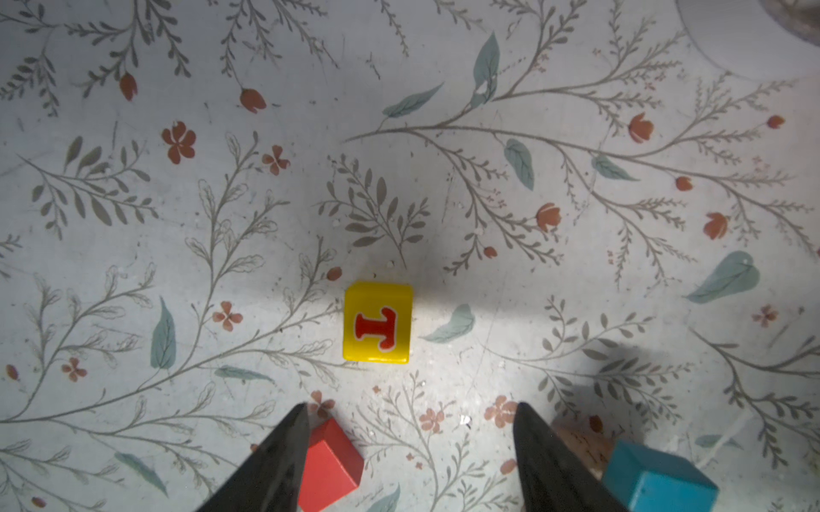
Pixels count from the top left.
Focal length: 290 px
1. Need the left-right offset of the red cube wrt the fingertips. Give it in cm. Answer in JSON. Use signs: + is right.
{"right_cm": -3.5}
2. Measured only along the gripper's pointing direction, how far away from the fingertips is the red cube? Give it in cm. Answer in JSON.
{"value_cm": 2.0}
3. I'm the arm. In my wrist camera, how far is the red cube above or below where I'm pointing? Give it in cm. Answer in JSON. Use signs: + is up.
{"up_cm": -5.6}
